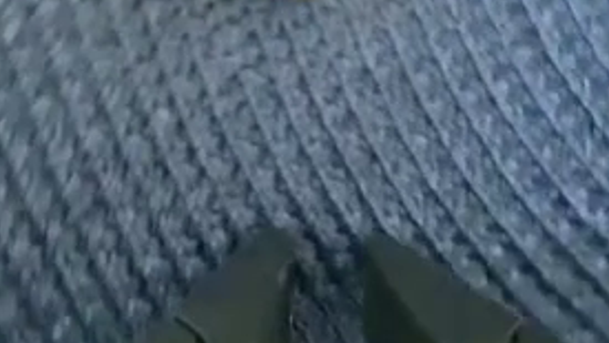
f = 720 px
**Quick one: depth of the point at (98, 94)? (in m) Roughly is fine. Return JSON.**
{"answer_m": 0.10}

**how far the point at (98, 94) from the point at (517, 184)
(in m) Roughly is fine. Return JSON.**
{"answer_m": 0.06}

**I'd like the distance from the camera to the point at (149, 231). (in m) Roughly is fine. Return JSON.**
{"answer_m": 0.10}

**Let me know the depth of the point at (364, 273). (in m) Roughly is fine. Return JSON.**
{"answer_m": 0.10}

